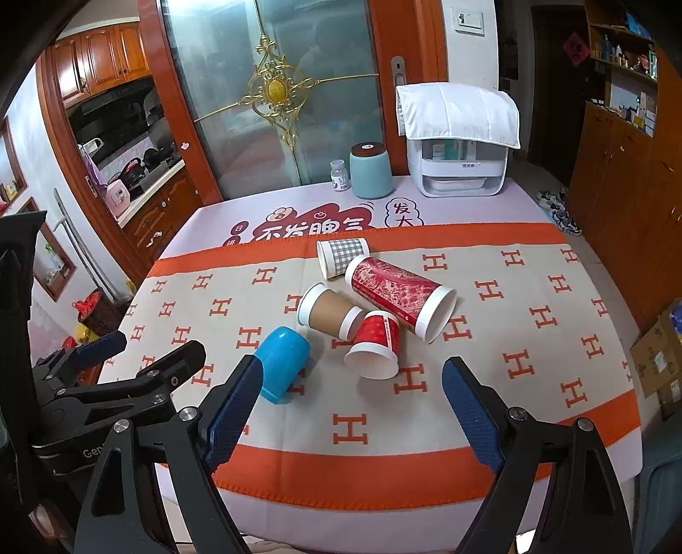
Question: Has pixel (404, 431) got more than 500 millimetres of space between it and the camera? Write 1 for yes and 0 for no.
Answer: 0

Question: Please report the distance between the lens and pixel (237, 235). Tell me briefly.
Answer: Looking through the camera, pixel (237, 235) is about 675 millimetres away.

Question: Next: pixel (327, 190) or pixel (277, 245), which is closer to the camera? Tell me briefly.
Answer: Of pixel (327, 190) and pixel (277, 245), the lower depth value goes to pixel (277, 245).

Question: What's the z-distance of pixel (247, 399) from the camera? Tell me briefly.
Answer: In this image, the depth of pixel (247, 399) is roughly 101 millimetres.

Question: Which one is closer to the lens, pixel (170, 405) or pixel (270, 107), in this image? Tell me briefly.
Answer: Between pixel (170, 405) and pixel (270, 107), the lens is nearest to pixel (170, 405).

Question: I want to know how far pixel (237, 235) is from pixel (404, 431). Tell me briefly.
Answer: The vector from pixel (237, 235) to pixel (404, 431) has a length of 639 millimetres.

